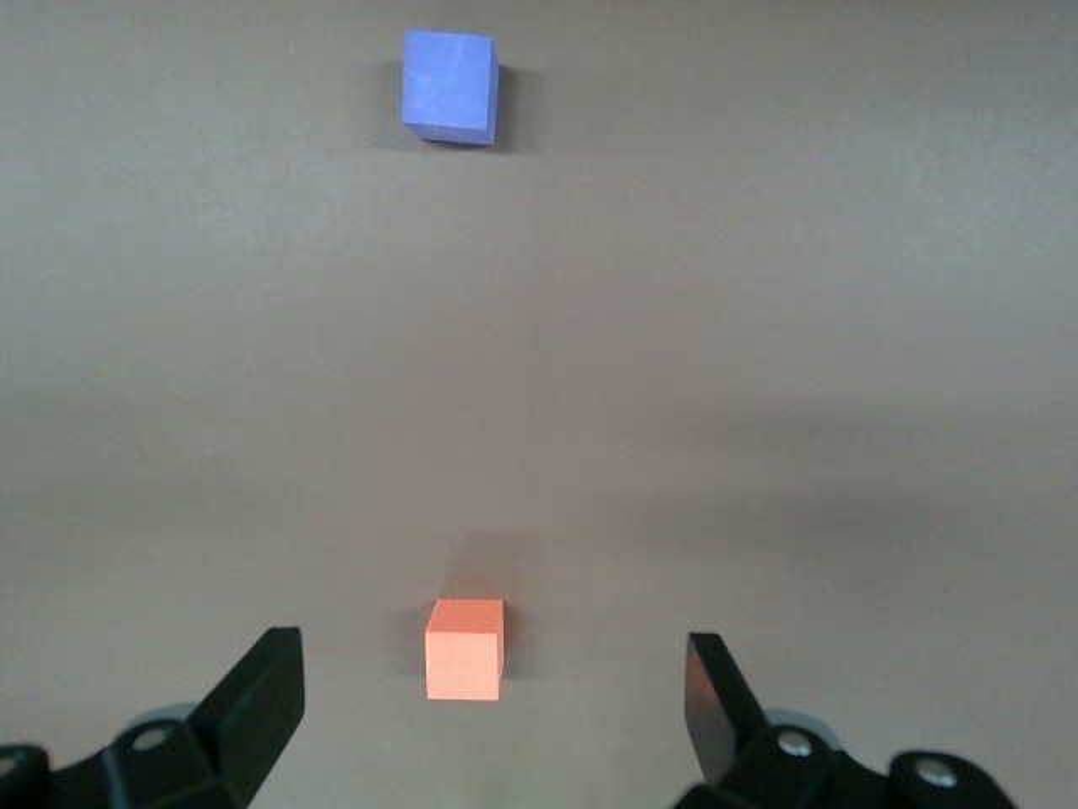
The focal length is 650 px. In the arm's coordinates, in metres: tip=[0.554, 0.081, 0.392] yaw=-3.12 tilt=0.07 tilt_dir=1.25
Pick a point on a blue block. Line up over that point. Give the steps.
Blue block: at (450, 68)
Going straight down, the gripper lands at: (537, 391)
Offset right in the image: about -0.054 m
Offset up in the image: about 0.236 m
Image right, in the arm's axes = (cos(yaw), sin(yaw)) = (cos(-3.12), sin(-3.12)) = (-1.000, -0.022)
Image up, in the arm's axes = (-sin(yaw), cos(yaw)) = (0.022, -1.000)
Move = offset right * image right + offset up * image up = -0.054 * (-1.000, -0.022) + 0.236 * (0.022, -1.000) = (0.059, -0.235) m
Target = tip + move = (0.554, 0.081) + (0.059, -0.235) = (0.613, -0.154) m
Distance to move = sqrt(0.059^2 + (-0.235)^2) = 0.242 m
Already lined up (within 0.02 m)? 0.242 >= 0.02, so no
